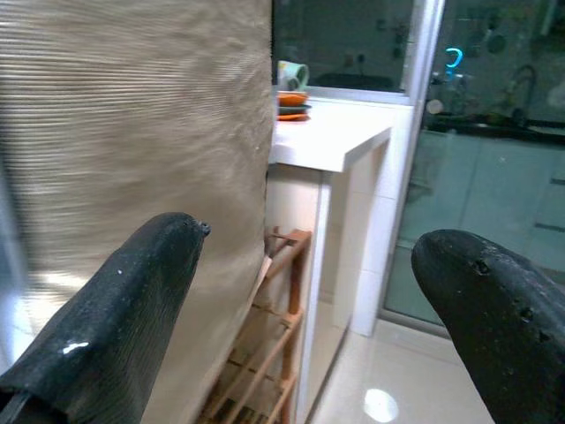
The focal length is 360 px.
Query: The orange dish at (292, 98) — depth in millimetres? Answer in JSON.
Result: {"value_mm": 965}
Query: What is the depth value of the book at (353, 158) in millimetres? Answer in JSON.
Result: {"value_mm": null}
